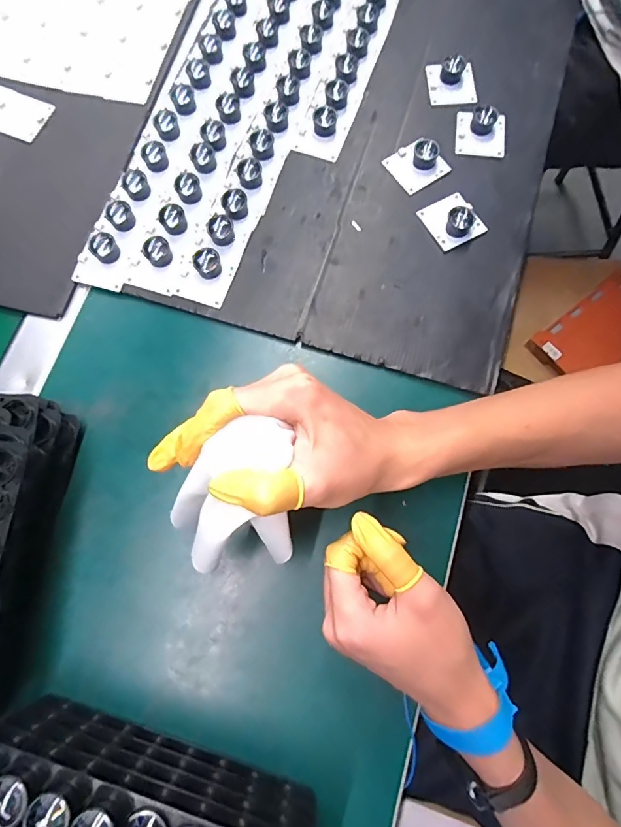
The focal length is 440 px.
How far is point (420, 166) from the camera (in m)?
0.395
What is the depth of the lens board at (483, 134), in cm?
41.1
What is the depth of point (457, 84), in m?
0.412
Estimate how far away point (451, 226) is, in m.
0.378
